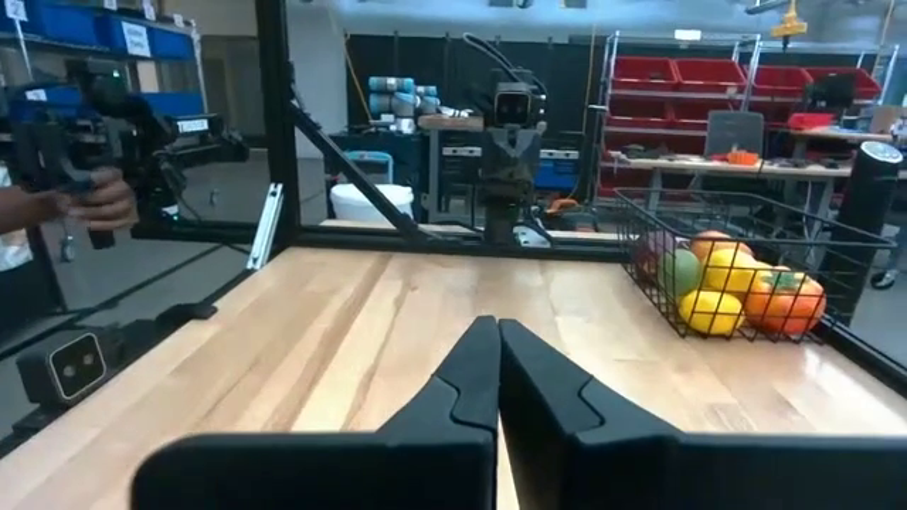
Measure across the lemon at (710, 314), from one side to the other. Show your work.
True span ≈ 4.8 cm
Opposite edges: (710, 291), (710, 333)
Span in the image = 333 − 291 = 42 px
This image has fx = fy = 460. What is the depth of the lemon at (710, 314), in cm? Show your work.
Depth = focal length × true span ÷ span in the image = 460 × 4.8 ÷ 42 = 52.6 cm
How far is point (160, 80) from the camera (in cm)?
401.9
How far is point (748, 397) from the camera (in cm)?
41.3
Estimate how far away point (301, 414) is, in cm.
37.1
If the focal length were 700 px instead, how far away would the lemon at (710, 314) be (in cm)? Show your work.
Depth = focal length × true span ÷ span in the image = 700 × 4.8 ÷ 42 = 80.0 cm
